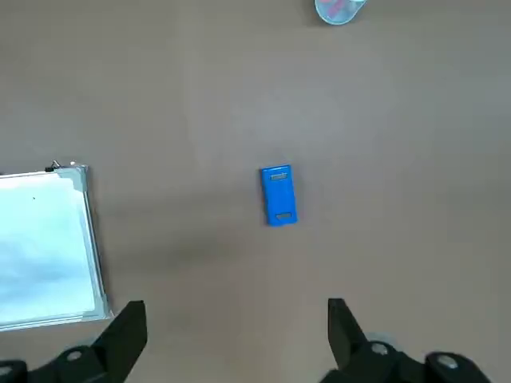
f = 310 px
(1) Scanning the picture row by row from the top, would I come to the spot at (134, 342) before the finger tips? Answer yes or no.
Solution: no
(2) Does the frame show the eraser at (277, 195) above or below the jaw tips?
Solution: above
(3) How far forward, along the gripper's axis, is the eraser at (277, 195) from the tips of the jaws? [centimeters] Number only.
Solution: 41
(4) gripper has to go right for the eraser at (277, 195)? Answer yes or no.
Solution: yes
